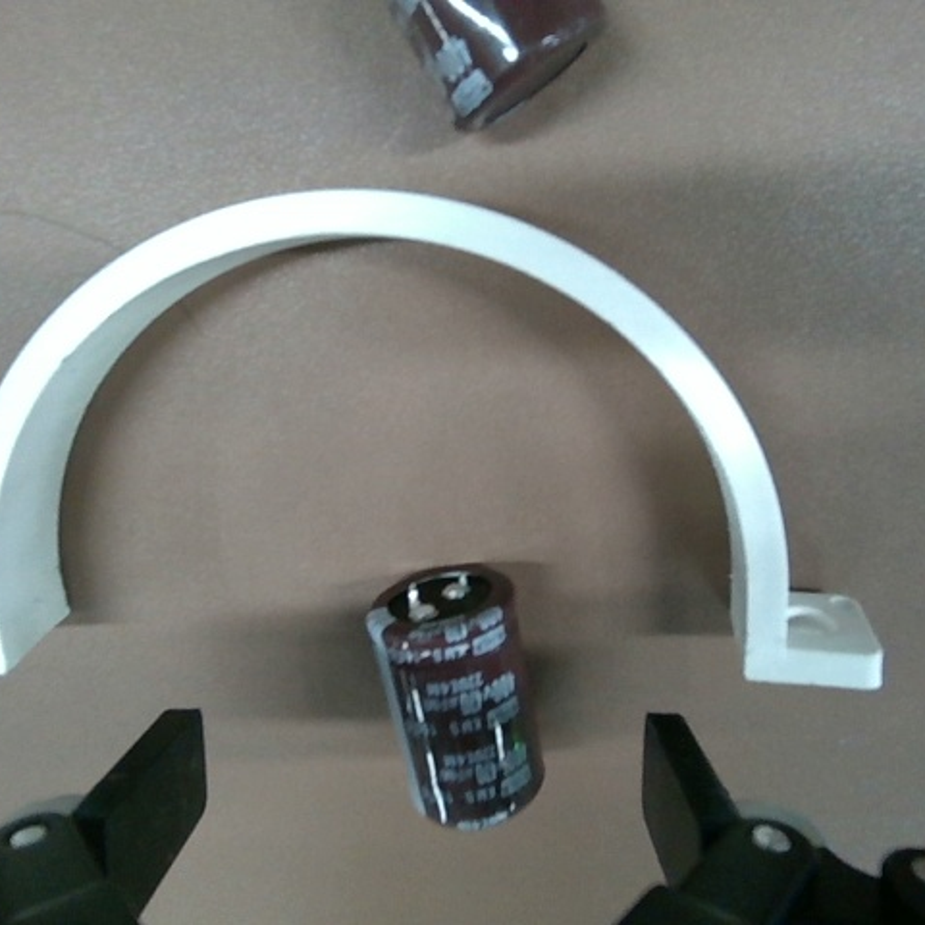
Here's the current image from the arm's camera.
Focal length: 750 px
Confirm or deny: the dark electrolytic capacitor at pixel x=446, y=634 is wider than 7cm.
no
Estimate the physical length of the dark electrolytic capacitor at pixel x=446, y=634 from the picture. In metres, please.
0.052m
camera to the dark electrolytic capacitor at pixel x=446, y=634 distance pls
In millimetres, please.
139mm
